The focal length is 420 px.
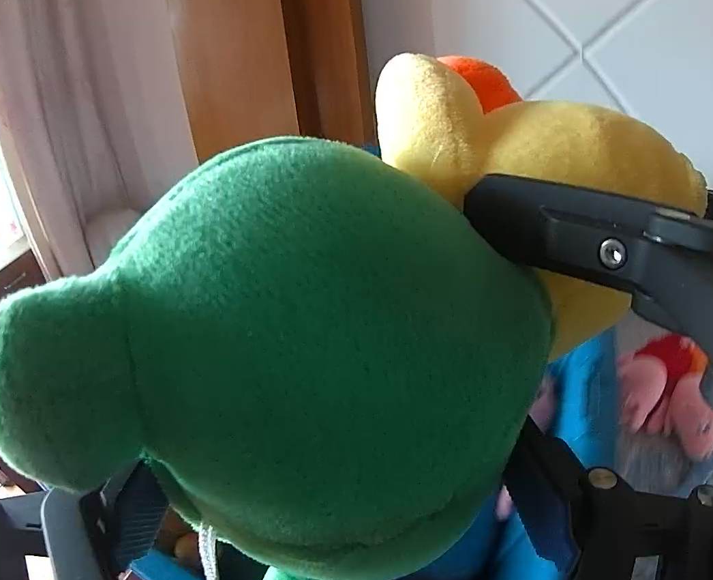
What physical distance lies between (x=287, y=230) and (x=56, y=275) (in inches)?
54.80

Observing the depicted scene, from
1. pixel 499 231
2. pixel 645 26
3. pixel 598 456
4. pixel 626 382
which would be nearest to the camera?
pixel 499 231

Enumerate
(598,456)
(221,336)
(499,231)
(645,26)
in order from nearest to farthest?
(221,336)
(499,231)
(598,456)
(645,26)

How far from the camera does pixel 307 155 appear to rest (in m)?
0.078

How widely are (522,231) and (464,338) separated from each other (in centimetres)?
2.6

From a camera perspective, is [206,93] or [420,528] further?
[206,93]

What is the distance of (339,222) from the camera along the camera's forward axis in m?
0.071

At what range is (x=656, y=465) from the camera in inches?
16.51

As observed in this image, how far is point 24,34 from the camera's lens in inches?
28.14

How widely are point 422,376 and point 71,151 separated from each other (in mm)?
1454

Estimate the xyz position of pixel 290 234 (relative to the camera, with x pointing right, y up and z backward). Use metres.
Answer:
(-0.011, 0.009, -0.067)

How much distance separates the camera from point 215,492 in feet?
0.215

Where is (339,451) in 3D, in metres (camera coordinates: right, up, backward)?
(-0.003, -0.027, -0.066)

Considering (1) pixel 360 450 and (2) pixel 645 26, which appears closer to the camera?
(1) pixel 360 450

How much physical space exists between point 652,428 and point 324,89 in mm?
821

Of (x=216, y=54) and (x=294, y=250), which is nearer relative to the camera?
(x=294, y=250)

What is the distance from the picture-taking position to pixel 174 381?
0.195 ft

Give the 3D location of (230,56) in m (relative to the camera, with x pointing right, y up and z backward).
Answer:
(-0.254, 0.477, -0.735)

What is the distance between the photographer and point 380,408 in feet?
0.222

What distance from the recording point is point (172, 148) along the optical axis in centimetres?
116.7

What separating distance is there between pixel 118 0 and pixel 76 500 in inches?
56.08

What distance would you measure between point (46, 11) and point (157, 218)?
1.438 meters

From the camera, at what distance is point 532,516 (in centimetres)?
8.3
